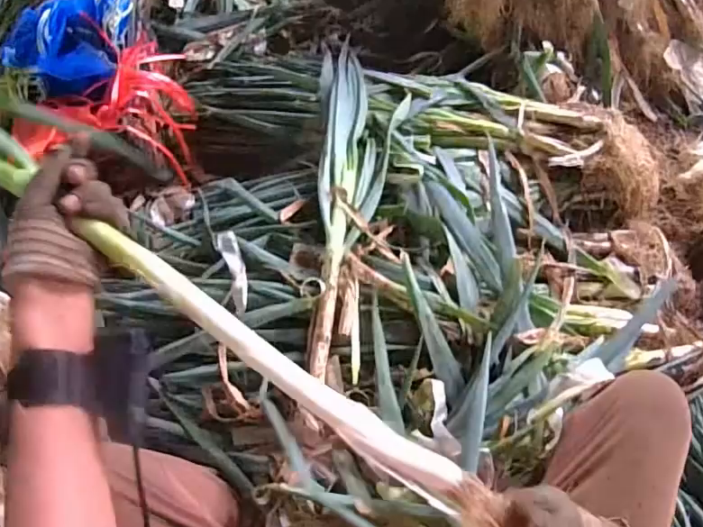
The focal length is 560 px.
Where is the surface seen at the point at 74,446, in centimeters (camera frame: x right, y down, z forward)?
(-17.6, 11.2, 30.5)

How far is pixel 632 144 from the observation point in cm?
99.3

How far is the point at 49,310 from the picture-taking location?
13.04 inches

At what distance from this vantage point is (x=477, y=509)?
1.036ft

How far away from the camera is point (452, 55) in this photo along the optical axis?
4.242 ft

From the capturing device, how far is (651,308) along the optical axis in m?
0.88

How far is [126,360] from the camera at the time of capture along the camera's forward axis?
0.33 meters

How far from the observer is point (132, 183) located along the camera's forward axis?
1.25 meters

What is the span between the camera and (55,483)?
285 mm

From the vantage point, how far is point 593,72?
1.27 m

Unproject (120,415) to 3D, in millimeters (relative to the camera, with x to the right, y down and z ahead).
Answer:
(-151, 96, 330)
